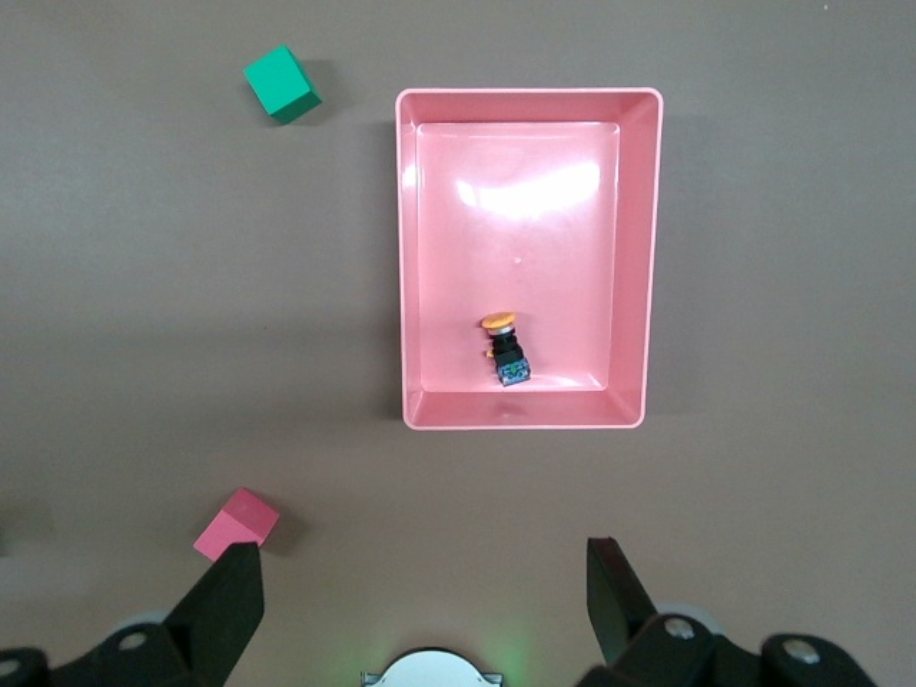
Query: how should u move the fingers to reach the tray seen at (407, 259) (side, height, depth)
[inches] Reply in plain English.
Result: To get to the tray seen at (407, 259): 2in left, 4in up and 16in forward.
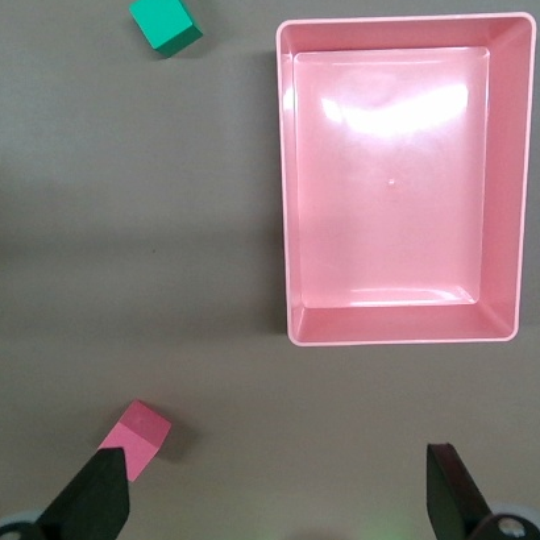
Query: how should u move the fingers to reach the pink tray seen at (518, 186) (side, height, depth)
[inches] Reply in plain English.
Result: To get to the pink tray seen at (518, 186): 9in right, 4in up and 14in forward.
